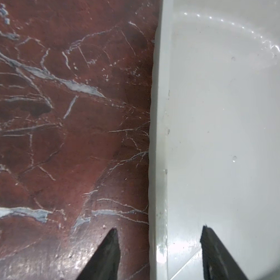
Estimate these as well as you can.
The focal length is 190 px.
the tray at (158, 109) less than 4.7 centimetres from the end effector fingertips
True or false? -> False.
